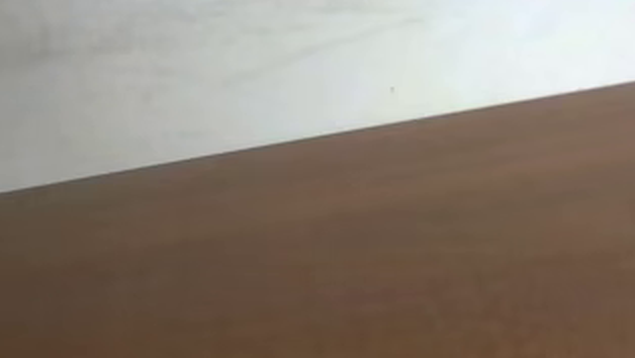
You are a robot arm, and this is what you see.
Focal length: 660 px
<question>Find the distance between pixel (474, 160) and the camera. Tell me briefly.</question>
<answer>Pixel (474, 160) lies at roughly 54.4 cm from the camera.</answer>
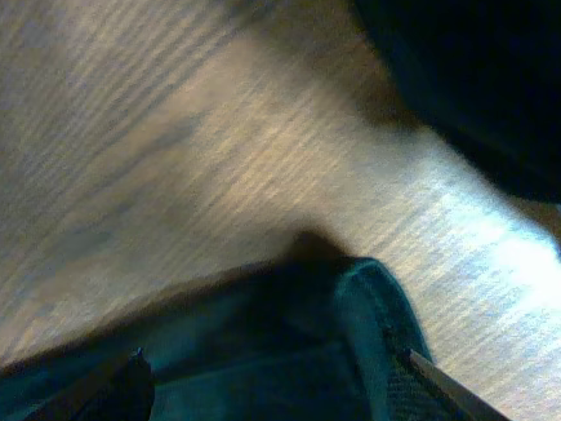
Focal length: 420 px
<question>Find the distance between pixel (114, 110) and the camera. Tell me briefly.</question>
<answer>Pixel (114, 110) lies at roughly 14.2 cm from the camera.</answer>
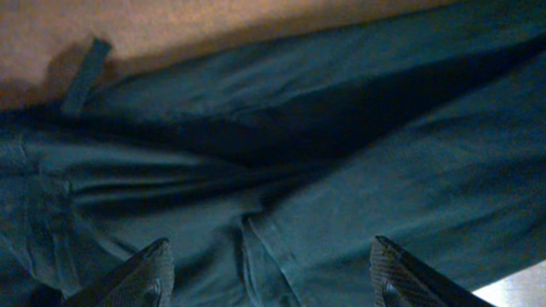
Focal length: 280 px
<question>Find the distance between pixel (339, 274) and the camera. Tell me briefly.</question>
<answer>Pixel (339, 274) lies at roughly 22.7 cm from the camera.</answer>
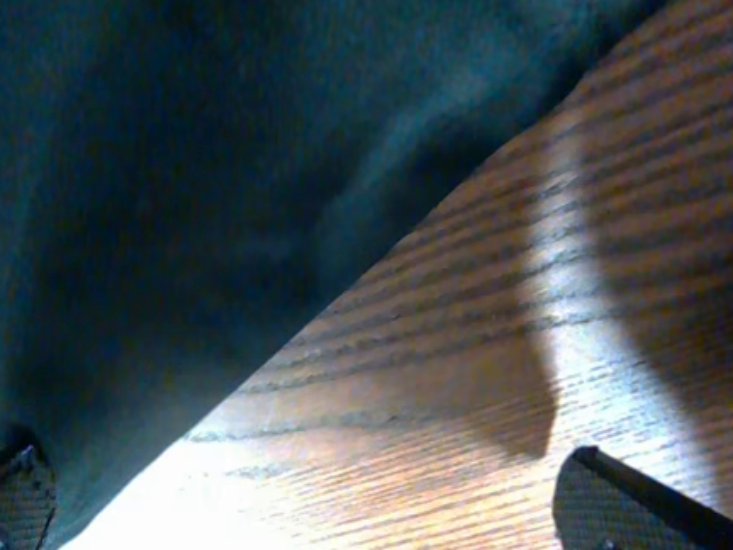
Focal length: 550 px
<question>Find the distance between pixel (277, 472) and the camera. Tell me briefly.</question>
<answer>Pixel (277, 472) lies at roughly 11.4 cm from the camera.</answer>
